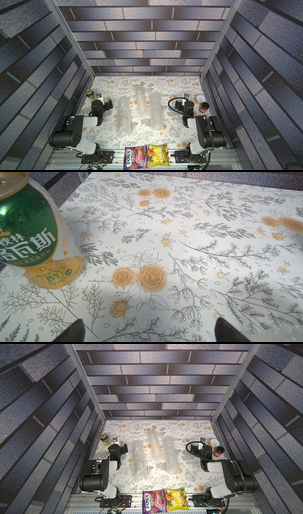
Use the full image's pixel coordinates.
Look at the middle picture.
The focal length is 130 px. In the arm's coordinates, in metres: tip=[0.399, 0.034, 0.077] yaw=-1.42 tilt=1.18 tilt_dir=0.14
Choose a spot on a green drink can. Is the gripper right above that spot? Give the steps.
Green drink can: pixel (14, 227)
Where the gripper would land: (146, 339)
Gap right in the image ~ -0.099 m
Gap up in the image ~ 0.050 m
Image right, in the arm's axes = (cos(yaw), sin(yaw)) = (cos(-1.42), sin(-1.42)) = (0.150, -0.989)
Image up, in the arm's axes = (-sin(yaw), cos(yaw)) = (0.989, 0.150)
Move = gap right * image right + gap up * image up = -0.099 * (0.150, -0.989) + 0.050 * (0.989, 0.150) = (0.035, 0.105) m
Goal = tip + move = (0.399, 0.034) + (0.035, 0.105) = (0.434, 0.139) m
Distance to move = sqrt(0.035**2 + 0.105**2) = 0.111 m
Lined up (within 0.02 m)? 0.111 >= 0.02, so no
